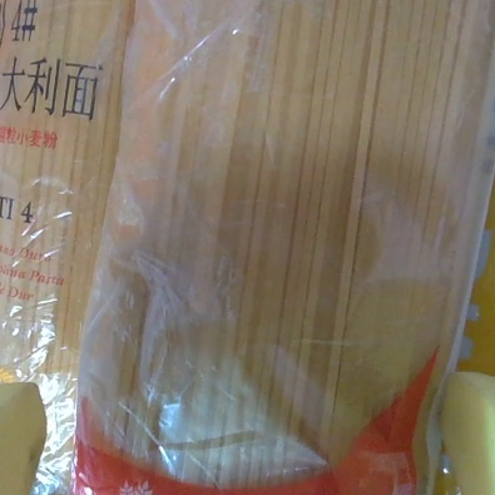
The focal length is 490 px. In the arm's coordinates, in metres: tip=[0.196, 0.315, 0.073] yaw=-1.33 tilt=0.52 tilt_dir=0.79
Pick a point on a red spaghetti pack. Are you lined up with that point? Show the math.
Red spaghetti pack: pixel (306, 211)
Going straight down, the gripper lands at: (243, 402)
Offset right in the picture ≈ 0.013 m
Offset up in the picture ≈ 0.036 m
Picture right, in the arm's axes = (cos(yaw), sin(yaw)) = (cos(-1.33), sin(-1.33)) = (0.238, -0.971)
Picture up, in the arm's axes = (-sin(yaw), cos(yaw)) = (0.971, 0.238)
Move = offset right · picture right + offset up · picture up = 0.013 · (0.238, -0.971) + 0.036 · (0.971, 0.238) = (0.038, -0.004) m
Goal = tip + move = (0.196, 0.315) + (0.038, -0.004) = (0.234, 0.311) m
Length of the move = √(0.038² + (-0.004)²) = 0.038 m
Lined up (within 0.02 m)? 0.038 ≥ 0.02, so no
